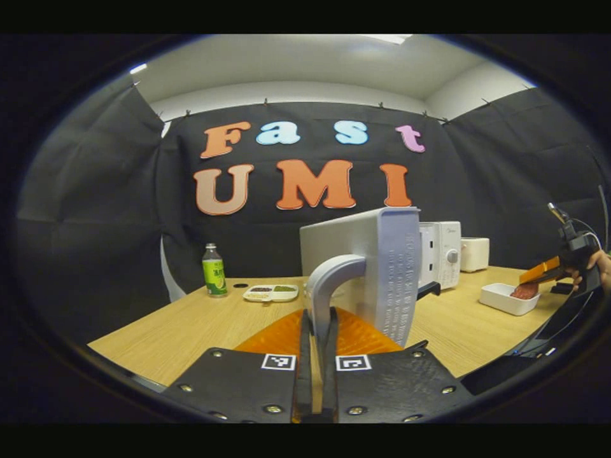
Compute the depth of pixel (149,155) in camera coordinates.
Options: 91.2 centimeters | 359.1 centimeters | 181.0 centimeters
91.2 centimeters
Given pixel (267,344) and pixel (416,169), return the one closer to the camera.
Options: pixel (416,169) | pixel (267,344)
pixel (267,344)
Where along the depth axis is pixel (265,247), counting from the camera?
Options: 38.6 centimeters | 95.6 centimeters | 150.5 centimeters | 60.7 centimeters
95.6 centimeters
